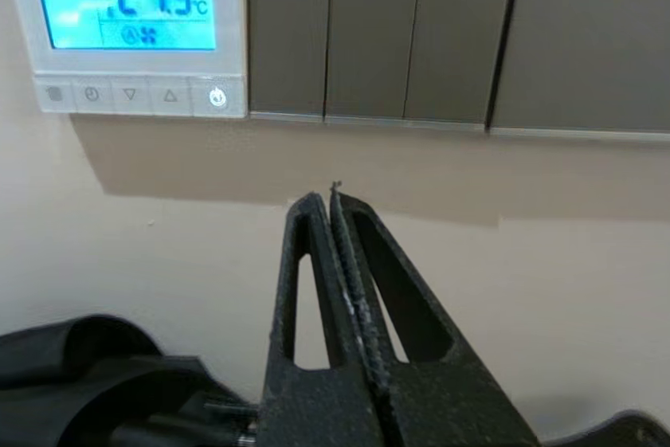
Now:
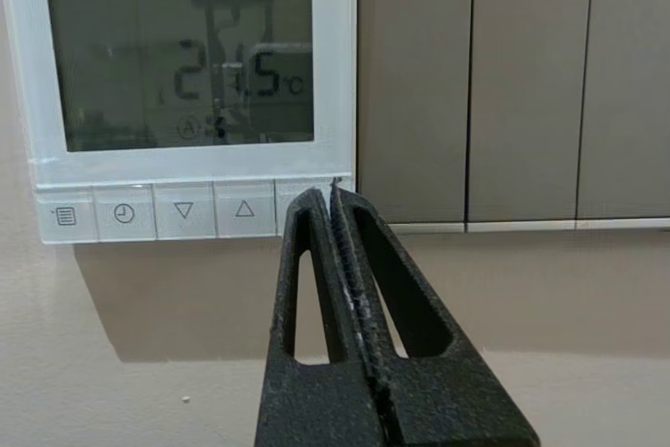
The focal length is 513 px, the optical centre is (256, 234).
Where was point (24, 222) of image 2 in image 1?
[36, 93]
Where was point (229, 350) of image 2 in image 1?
[178, 193]
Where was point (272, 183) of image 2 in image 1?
[187, 79]
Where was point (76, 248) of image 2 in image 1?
[71, 114]
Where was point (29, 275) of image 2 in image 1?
[43, 130]
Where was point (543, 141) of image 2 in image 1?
[389, 58]
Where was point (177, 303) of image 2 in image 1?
[141, 157]
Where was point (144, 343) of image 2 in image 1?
[121, 183]
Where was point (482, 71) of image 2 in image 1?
[342, 0]
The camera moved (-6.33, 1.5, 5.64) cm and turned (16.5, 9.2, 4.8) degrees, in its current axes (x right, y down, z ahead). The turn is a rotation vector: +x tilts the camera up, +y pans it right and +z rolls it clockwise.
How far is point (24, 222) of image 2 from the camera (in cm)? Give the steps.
Match in image 1: (36, 93)
Lens distortion: small
With the camera's turn undone = (36, 93) rotated by (-16.5, -9.2, -4.8) degrees = (-66, 262)
Disparity in x = -66 - 24 = -90 px
Pixels from centre = -66 - 256 = -322 px
Depth = (focal length · move right - pixels from centre · move ahead) / disparity = (513 · (-6.33) - (-322) · 5.64) / (-90) = (-3247.29 - (-1816.08)) / (-90) = -1431.21 / (-90) = 15.9 cm
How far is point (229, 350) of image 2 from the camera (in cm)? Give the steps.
Match in image 1: (178, 193)
Lens distortion: small
With the camera's turn undone = (178, 193) rotated by (-16.5, -9.2, -4.8) degrees = (91, 355)
Disparity in x = 91 - 229 = -138 px
Pixels from centre = 91 - 256 = -165 px
Depth = (focal length · move right - pixels from centre · move ahead) / disparity = (513 · (-6.33) - (-165) · 5.64) / (-138) = (-3247.29 - (-930.6)) / (-138) = -2316.69 / (-138) = 16.8 cm
